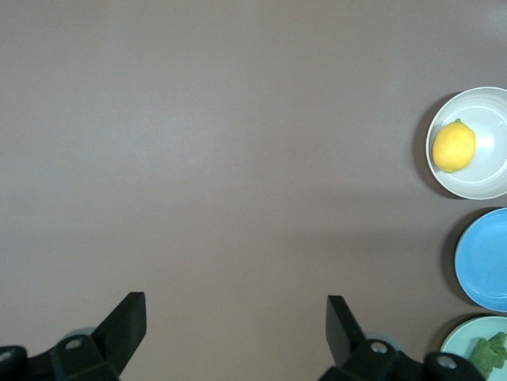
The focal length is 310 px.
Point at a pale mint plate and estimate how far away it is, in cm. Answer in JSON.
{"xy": [458, 339], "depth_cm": 59.1}
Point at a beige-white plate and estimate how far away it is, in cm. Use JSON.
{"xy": [488, 110], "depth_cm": 55.0}
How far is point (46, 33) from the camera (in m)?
0.56
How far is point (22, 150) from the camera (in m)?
0.58
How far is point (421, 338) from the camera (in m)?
0.60
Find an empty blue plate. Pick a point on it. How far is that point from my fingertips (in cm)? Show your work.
Where the fingertips would meet: at (236, 310), depth ≈ 16.4 cm
Empty blue plate: at (485, 259), depth ≈ 57.6 cm
Ahead = object depth - fingertip depth = 57.6 - 16.4 = 41.2 cm
Right of the fingertips ≈ 44.5 cm
Down from the fingertips ≈ 6.1 cm
Straight-line distance = √(ahead² + right² + down²) = √(41.2² + 44.5² + 6.1²) = 60.9 cm
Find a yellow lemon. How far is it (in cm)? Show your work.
Position in the image: (455, 145)
Opposite edges: (437, 134), (471, 161)
Size in the image = √((471 - 437)² + (161 - 134)²) = 43 px
Physical size ≈ 6.9 cm
Distance = focal length · physical size / size in the image = 310 · 6.9 / 43 = 49.7 cm
